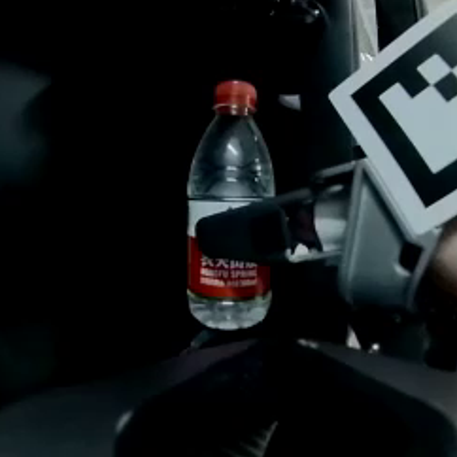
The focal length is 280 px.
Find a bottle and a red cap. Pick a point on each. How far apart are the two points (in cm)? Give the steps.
Bottle: at (231, 167), depth ≈ 19.7 cm
Red cap: at (231, 93), depth ≈ 20.3 cm
Difference across the image ≈ 5.6 cm
Depth difference = 20.3 − 19.7 = 0.6 cm
Distance = √(difference across the image² + depth difference²) = √(5.6² + 0.6²) = 5.6 cm
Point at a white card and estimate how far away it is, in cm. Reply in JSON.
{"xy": [454, 110], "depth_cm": 9.9}
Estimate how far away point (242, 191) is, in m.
0.194
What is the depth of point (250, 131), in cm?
20.8
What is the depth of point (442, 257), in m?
0.110
